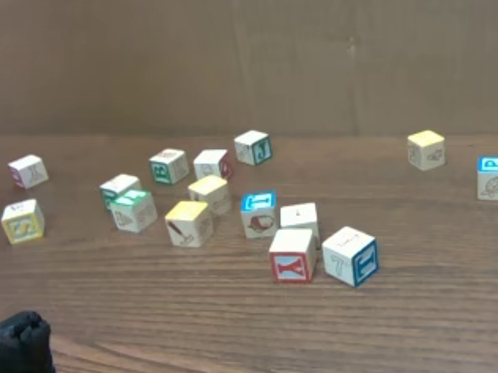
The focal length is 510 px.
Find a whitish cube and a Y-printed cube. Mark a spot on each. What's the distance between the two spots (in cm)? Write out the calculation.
Whitish cube: pixel (22, 213), depth ≈ 50.5 cm
Y-printed cube: pixel (350, 244), depth ≈ 38.8 cm
Gap in the image plane ≈ 31.8 cm
Depth gap = 50.5 − 38.8 = 11.7 cm
Total distance = √(gap in the image plane² + depth gap²) = √(31.8² + 11.7²) = 33.9 cm
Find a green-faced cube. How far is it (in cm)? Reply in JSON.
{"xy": [252, 147], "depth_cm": 59.8}
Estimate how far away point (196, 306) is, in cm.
39.2
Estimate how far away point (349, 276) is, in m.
0.385
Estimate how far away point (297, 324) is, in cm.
36.0
